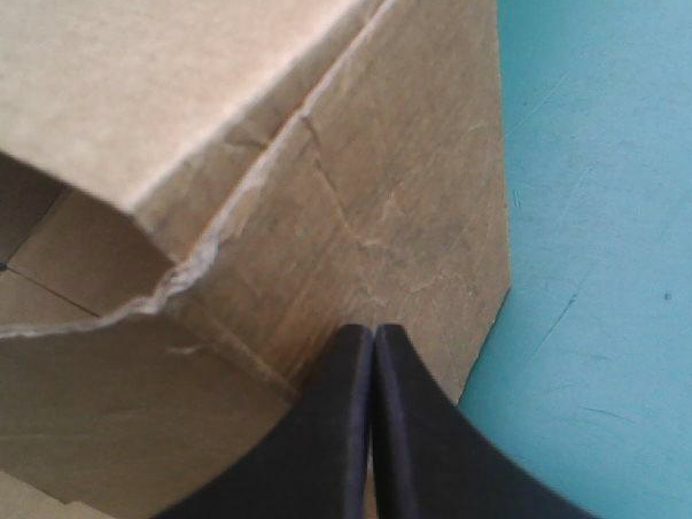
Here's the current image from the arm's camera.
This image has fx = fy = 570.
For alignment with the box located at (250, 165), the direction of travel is left.
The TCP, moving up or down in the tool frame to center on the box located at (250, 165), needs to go 0.051 m up.
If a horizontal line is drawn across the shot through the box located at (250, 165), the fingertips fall below it.
